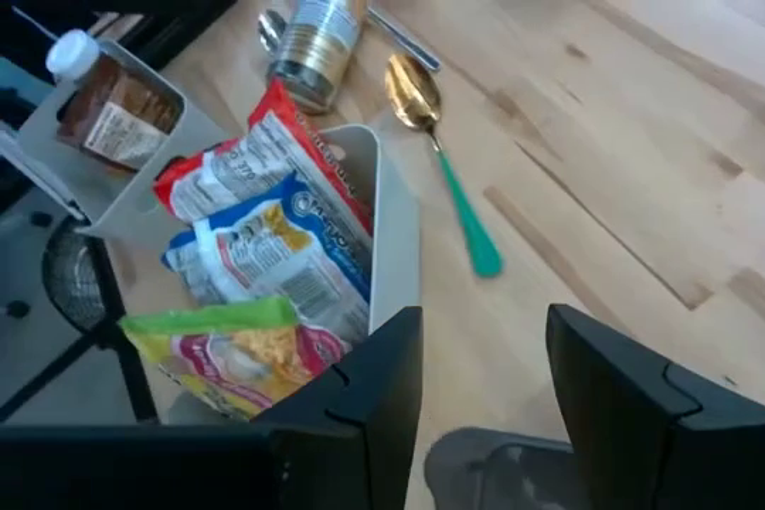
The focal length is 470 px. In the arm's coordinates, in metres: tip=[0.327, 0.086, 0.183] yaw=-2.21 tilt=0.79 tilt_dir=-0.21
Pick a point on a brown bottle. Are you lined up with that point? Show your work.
Brown bottle: pixel (121, 115)
Going straight down, the gripper lands at: (594, 384)
Gap right in the image: about -0.324 m
Gap up in the image: about 0.203 m
Image right, in the arm's axes = (cos(yaw), sin(yaw)) = (cos(-2.21), sin(-2.21)) = (-0.597, -0.803)
Image up, in the arm's axes = (-sin(yaw), cos(yaw)) = (0.803, -0.597)
Move = gap right * image right + gap up * image up = -0.324 * (-0.597, -0.803) + 0.203 * (0.803, -0.597) = (0.356, 0.139) m
Target = tip + move = (0.327, 0.086) + (0.356, 0.139) = (0.683, 0.225) m
Length of the move = sqrt(0.356^2 + 0.139^2) = 0.382 m
Lined up (within 0.02 m)? 0.382 >= 0.02, so no
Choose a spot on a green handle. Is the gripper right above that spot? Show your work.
Green handle: pixel (479, 245)
Going straight down, the gripper lands at: (594, 384)
Gap right in the image: about -0.069 m
Gap up in the image: about 0.096 m
Image right, in the arm's axes = (cos(yaw), sin(yaw)) = (cos(-2.21), sin(-2.21)) = (-0.597, -0.803)
Image up, in the arm's axes = (-sin(yaw), cos(yaw)) = (0.803, -0.597)
Move = gap right * image right + gap up * image up = -0.069 * (-0.597, -0.803) + 0.096 * (0.803, -0.597) = (0.118, -0.002) m
Target = tip + move = (0.327, 0.086) + (0.118, -0.002) = (0.445, 0.084) m
Length of the move = sqrt(0.118^2 + (-0.002)^2) = 0.118 m
Lined up (within 0.02 m)? 0.118 >= 0.02, so no
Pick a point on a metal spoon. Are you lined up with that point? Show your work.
Metal spoon: pixel (414, 92)
Going straight down, the gripper lands at: (594, 384)
Gap right in the image: about -0.112 m
Gap up in the image: about 0.224 m
Image right, in the arm's axes = (cos(yaw), sin(yaw)) = (cos(-2.21), sin(-2.21)) = (-0.597, -0.803)
Image up, in the arm's axes = (-sin(yaw), cos(yaw)) = (0.803, -0.597)
Move = gap right * image right + gap up * image up = -0.112 * (-0.597, -0.803) + 0.224 * (0.803, -0.597) = (0.247, -0.044) m
Target = tip + move = (0.327, 0.086) + (0.247, -0.044) = (0.574, 0.042) m
Length of the move = sqrt(0.247^2 + (-0.044)^2) = 0.251 m
Lined up (within 0.02 m)? 0.251 >= 0.02, so no
